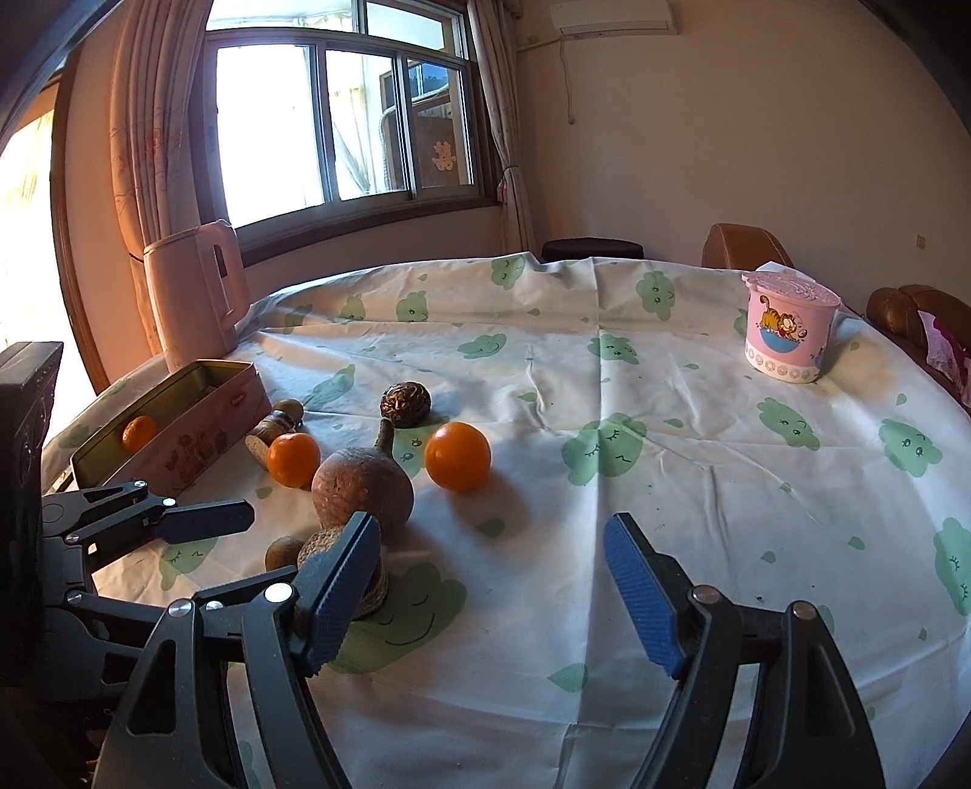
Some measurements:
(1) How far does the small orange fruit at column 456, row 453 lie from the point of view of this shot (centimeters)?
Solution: 18.6 centimeters
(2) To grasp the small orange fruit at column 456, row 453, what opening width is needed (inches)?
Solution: 1.3 inches
